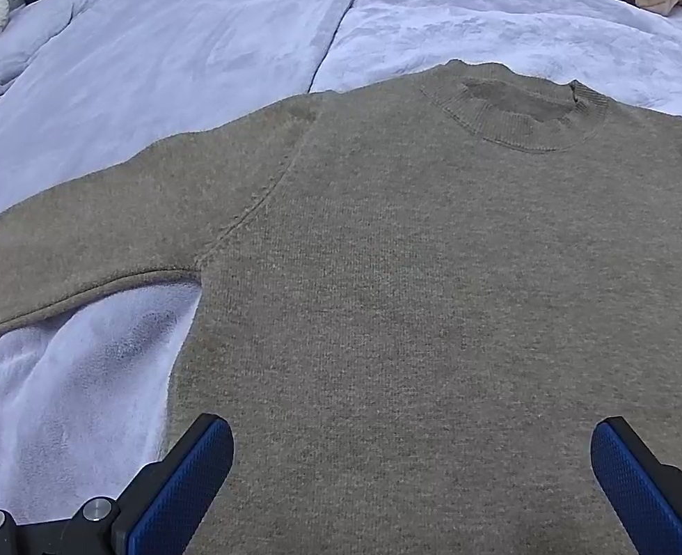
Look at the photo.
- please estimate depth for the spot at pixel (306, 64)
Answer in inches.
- Maybe 15.1 inches.
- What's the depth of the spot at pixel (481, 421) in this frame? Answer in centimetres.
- It's 18.8 centimetres away.
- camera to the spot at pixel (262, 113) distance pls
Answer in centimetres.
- Estimated at 34.3 centimetres.
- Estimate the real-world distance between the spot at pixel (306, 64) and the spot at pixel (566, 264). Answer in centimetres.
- It's about 30.5 centimetres.
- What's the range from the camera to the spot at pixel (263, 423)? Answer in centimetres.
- 20.4 centimetres or so.
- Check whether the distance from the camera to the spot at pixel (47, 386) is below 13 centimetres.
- No
